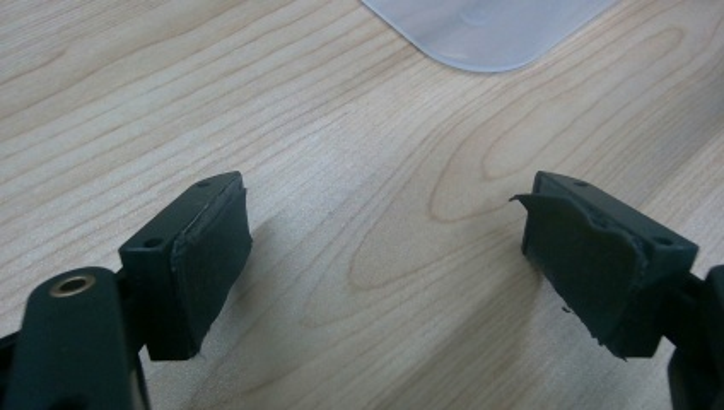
pixel (152, 212) to pixel (352, 342) dist (centimetres):
6.8
pixel (352, 342) camera distance (centimetres):
9.3
spatial distance pixel (385, 311) to pixel (106, 21) (centimetres):
14.5
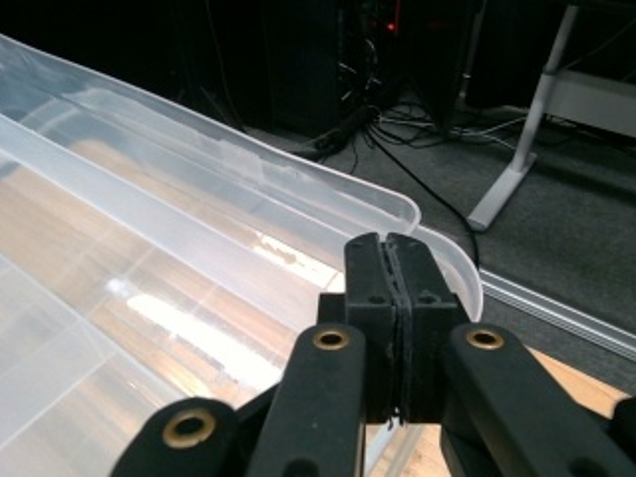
pixel (603, 388) to pixel (607, 183) dist (centimetres):
150.1
pixel (573, 356) camera distance (centimetres):
102.5
spatial distance pixel (573, 356) to pixel (152, 48) (centimetres):
142.6
